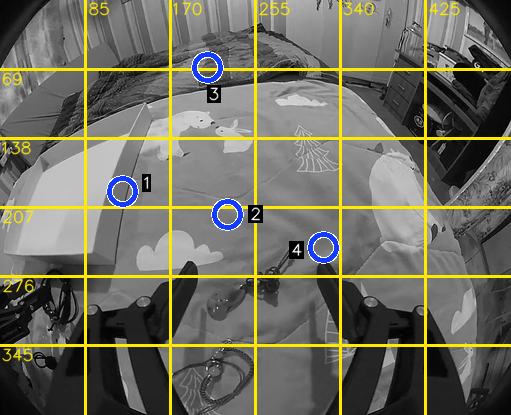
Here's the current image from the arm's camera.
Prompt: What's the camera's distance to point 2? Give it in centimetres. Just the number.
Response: 17.2

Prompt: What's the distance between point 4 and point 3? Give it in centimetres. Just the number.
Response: 116.2

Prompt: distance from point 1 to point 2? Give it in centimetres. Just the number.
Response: 12.4

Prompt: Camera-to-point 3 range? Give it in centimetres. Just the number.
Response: 88.2

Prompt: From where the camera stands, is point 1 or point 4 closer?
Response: point 4

